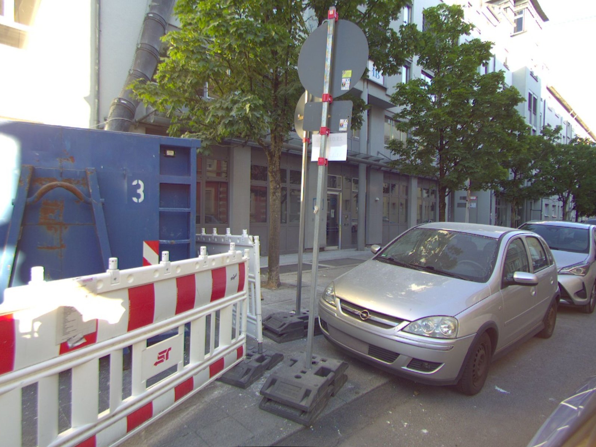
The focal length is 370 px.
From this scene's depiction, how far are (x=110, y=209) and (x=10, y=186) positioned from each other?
2.45 feet

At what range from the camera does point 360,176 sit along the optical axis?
15.0 meters

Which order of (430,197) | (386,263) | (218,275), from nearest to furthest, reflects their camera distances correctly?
1. (386,263)
2. (218,275)
3. (430,197)

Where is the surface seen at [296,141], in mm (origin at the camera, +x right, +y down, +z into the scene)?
(-70, -2870, 13390)

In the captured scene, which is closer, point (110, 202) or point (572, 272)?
point (110, 202)

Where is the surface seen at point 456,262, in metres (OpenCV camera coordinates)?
(1.70, 0.40, 4.09)

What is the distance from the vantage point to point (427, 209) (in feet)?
68.4

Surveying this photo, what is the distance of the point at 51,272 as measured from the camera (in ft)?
9.85

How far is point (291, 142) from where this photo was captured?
1130 centimetres

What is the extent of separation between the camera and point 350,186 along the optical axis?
15.9 meters

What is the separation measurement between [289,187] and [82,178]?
10.2 meters

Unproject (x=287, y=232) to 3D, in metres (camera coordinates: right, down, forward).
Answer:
(-0.40, 0.31, 13.09)

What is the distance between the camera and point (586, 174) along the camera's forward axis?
27716 mm

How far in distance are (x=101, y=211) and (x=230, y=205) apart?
26.9 feet

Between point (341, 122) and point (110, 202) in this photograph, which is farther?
point (110, 202)

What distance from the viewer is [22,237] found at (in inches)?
112

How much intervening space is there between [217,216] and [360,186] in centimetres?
648

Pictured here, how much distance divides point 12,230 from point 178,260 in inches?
56.5

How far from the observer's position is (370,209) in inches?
653

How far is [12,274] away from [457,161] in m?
11.8

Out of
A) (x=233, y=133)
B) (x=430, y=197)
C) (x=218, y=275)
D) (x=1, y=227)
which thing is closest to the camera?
(x=1, y=227)

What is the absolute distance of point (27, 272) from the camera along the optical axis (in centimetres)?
292

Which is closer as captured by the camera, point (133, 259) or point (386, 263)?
point (133, 259)
